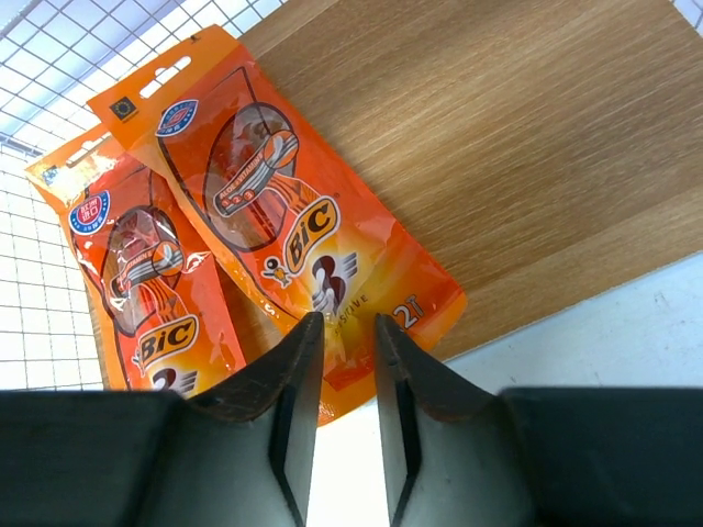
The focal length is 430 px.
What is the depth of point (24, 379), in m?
0.186
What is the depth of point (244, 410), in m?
0.068
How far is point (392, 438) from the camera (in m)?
0.089
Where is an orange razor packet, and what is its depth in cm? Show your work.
Pixel: (287, 216)
Edges: (218, 258), (345, 165)
Size in the image = sqrt((345 - 218)**2 + (258 - 165)**2) = 157 px
True size ~ 6.4 cm
Depth = focal length * true size / size in the image = 430 * 6.4 / 157 = 17.5 cm
